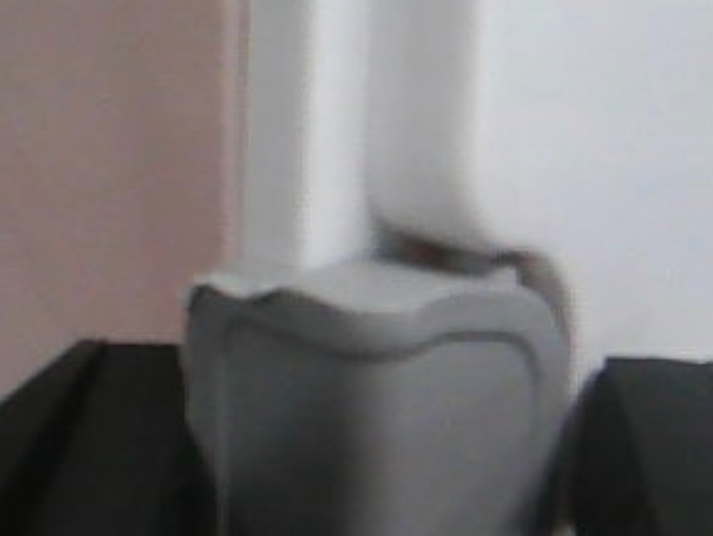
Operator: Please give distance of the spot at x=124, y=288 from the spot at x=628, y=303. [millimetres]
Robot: 52 mm
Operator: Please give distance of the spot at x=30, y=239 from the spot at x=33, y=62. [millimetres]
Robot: 23 mm
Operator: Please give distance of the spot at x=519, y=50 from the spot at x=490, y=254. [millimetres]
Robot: 18 mm
